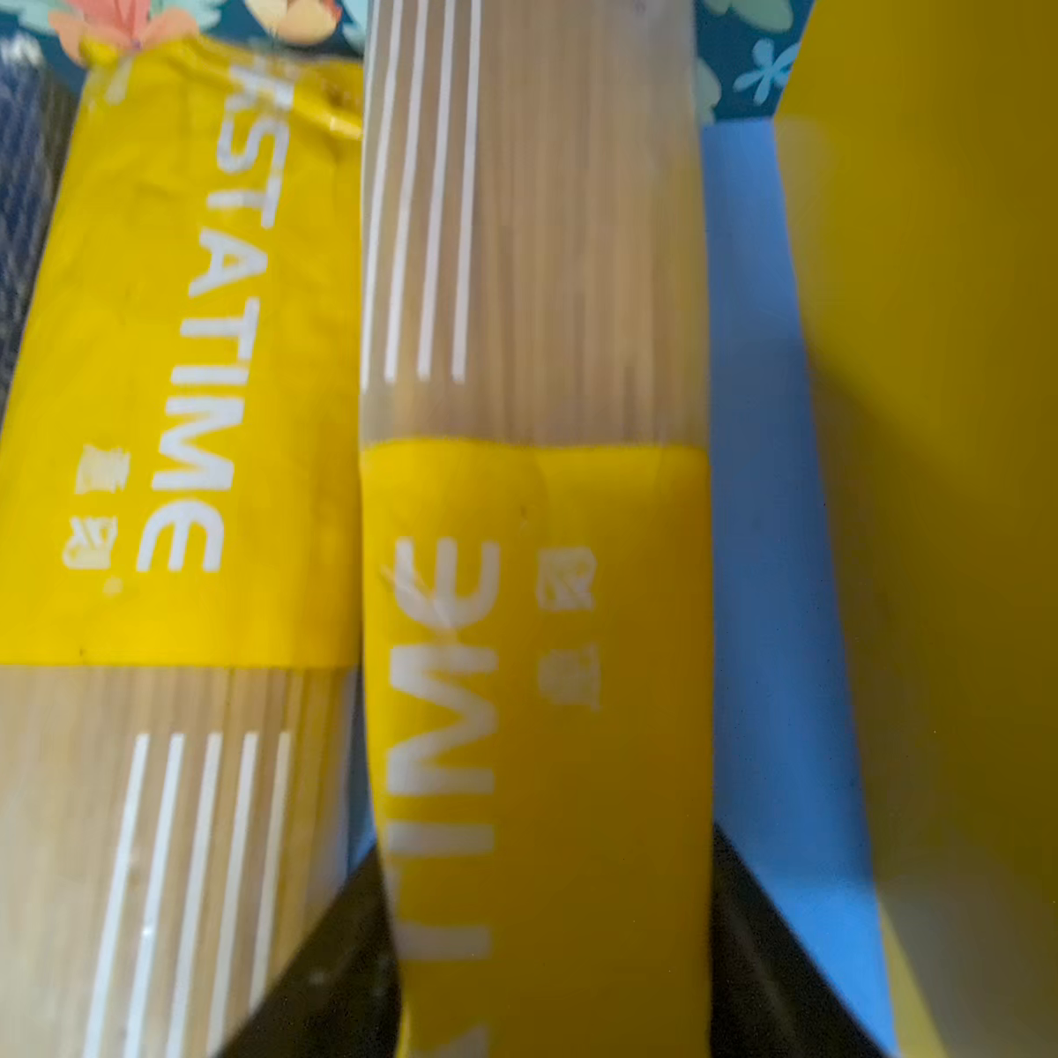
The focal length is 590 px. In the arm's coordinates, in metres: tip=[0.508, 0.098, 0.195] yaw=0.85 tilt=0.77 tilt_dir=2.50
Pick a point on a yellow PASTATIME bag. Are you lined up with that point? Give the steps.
Yellow PASTATIME bag: pixel (538, 556)
Spot straight below the gripper: (538, 847)
Error right in the image ≈ 0.001 m
Error up in the image ≈ 0.041 m
Image right, in the arm's axes = (cos(yaw), sin(yaw)) = (cos(0.85), sin(0.85)) = (0.660, 0.751)
Image up, in the arm's axes = (-sin(yaw), cos(yaw)) = (-0.751, 0.660)
Move = error right · image right + error up · image up = 0.001 · (0.660, 0.751) + 0.041 · (-0.751, 0.660) = (-0.030, 0.028) m
Target = tip + move = (0.508, 0.098) + (-0.030, 0.028) = (0.478, 0.126) m
Length of the move = √((-0.030)² + 0.028²) = 0.041 m
Lined up (within 0.02 m)? 0.041 ≥ 0.02, so no
